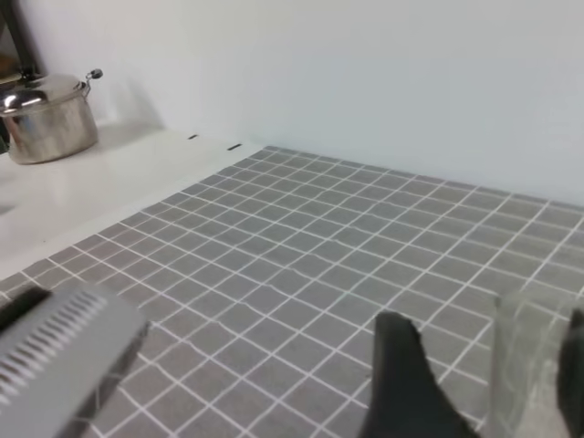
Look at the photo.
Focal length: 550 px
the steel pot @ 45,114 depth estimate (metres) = 1.183
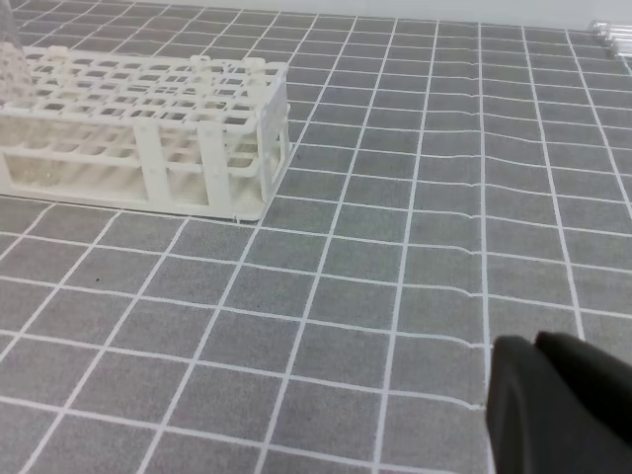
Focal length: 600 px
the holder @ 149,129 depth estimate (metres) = 0.361
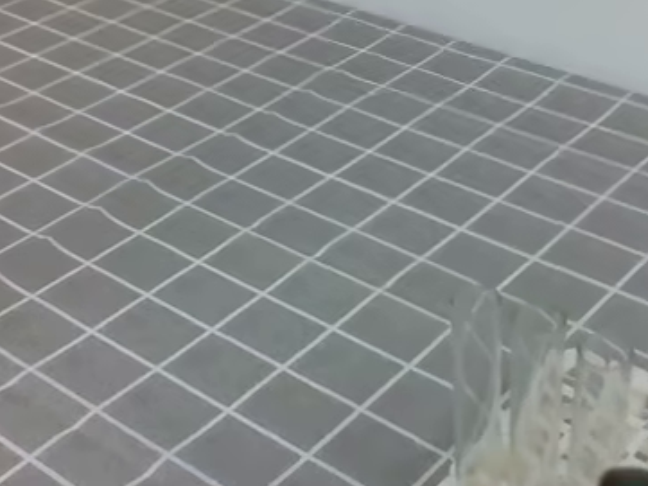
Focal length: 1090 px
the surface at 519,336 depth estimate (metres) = 0.547
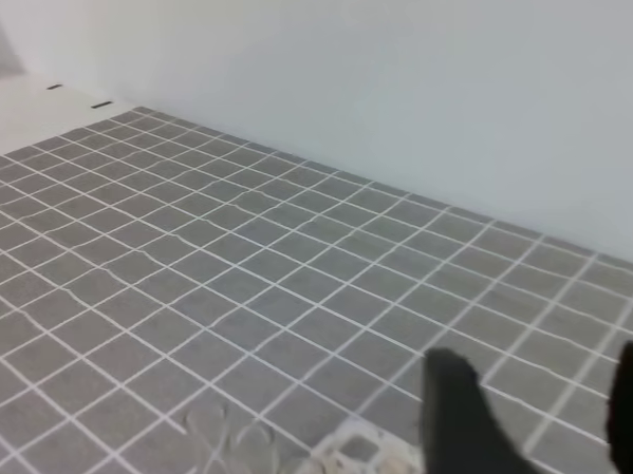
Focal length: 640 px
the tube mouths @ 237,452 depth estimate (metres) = 0.389
